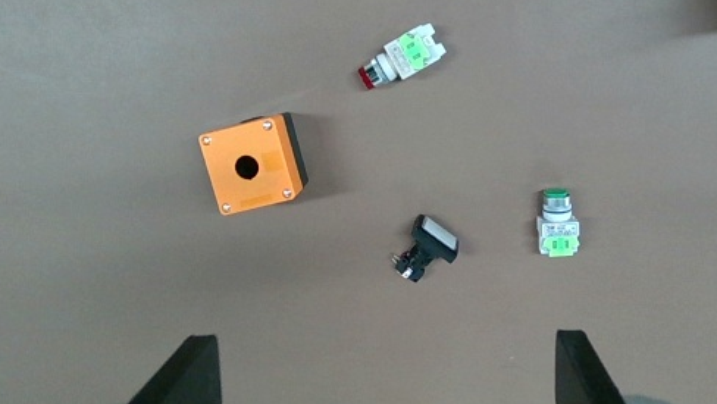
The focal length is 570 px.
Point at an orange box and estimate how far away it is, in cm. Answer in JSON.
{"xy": [254, 163], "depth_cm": 52.7}
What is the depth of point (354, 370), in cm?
60.7
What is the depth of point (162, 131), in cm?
57.1
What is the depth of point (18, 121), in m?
0.569
